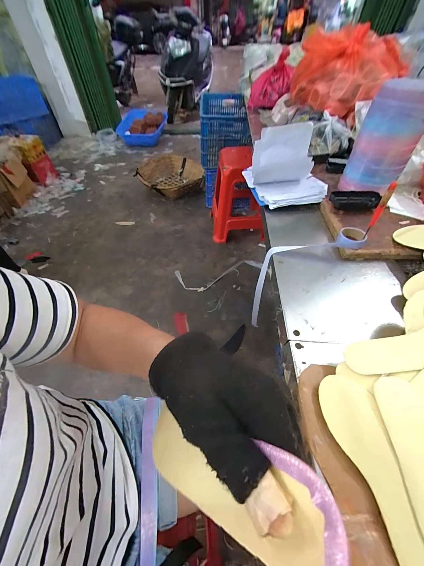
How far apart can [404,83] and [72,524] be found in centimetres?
80.8

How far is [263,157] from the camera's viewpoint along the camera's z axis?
590 mm

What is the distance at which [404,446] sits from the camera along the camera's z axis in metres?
0.237

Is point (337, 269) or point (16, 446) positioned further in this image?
point (337, 269)

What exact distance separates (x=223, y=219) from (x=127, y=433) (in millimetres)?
1340

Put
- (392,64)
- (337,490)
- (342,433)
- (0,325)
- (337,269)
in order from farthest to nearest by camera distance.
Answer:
(392,64) > (337,269) > (342,433) > (337,490) > (0,325)

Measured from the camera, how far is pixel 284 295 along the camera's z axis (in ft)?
1.360

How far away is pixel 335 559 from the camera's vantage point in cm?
8.0

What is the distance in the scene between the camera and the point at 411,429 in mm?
243

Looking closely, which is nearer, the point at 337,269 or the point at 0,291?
the point at 0,291

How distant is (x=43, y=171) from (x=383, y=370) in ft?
9.577

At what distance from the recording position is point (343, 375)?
0.959 feet

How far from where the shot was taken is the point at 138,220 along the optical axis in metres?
1.777

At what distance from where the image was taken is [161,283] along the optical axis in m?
1.389

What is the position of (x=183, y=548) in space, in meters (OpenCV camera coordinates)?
(-0.046, 0.414, 0.329)

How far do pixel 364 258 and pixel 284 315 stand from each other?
8.87 inches

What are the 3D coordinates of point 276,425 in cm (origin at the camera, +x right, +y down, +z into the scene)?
(3.3, 7.5, 11.6)

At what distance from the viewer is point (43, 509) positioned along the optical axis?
15.3cm

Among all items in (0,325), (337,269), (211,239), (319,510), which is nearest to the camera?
(319,510)

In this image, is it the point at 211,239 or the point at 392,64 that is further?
the point at 211,239

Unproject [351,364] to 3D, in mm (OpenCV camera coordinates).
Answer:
(181, 107, 296)

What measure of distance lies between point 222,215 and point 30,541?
4.890ft

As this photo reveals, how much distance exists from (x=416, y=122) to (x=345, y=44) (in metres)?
0.457
